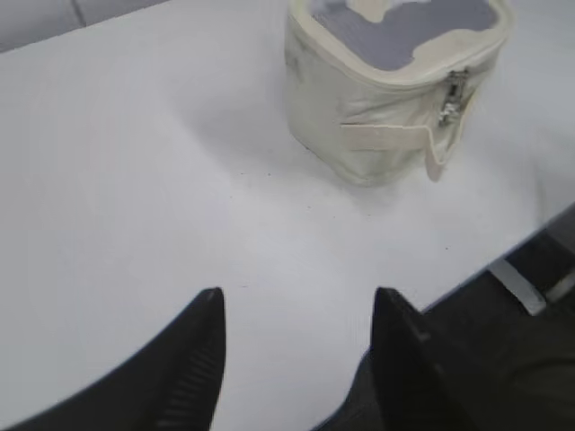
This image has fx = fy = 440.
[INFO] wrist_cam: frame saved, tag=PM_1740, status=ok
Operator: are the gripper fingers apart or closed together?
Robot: The gripper fingers are apart, with a gap between them.
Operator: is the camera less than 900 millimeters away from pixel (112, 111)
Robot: yes
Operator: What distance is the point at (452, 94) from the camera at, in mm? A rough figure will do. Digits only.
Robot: 374
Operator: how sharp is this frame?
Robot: A bit soft and blurry
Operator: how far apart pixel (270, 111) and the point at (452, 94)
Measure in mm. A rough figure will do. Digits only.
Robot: 212
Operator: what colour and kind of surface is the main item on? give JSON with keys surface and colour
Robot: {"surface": "table", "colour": "white"}
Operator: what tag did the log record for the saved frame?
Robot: The saved frame's tag is PM_1740.
